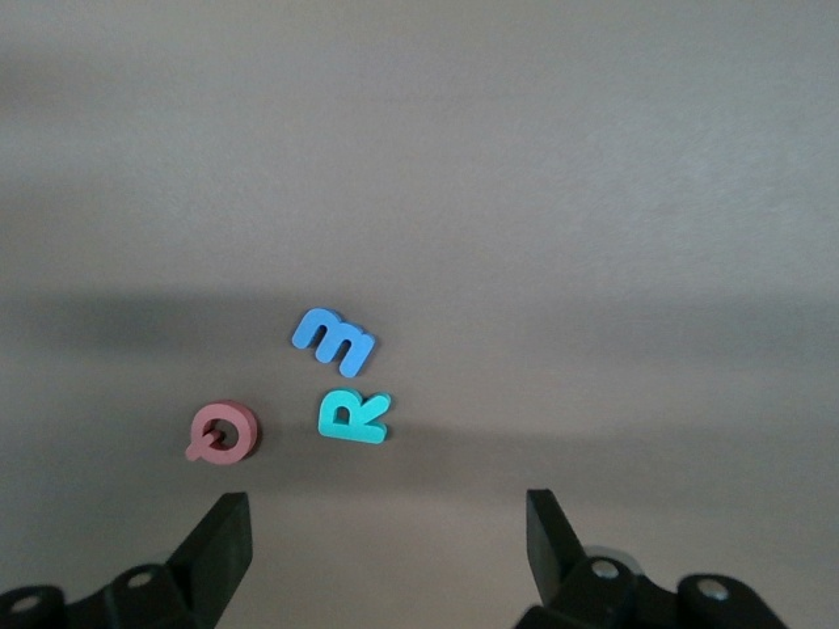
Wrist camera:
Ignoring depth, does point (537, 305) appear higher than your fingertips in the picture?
yes
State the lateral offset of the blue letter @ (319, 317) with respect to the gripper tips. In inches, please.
1.5 in left
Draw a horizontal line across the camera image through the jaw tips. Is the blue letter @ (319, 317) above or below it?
above
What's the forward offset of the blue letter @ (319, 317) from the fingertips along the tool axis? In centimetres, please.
8.9 cm
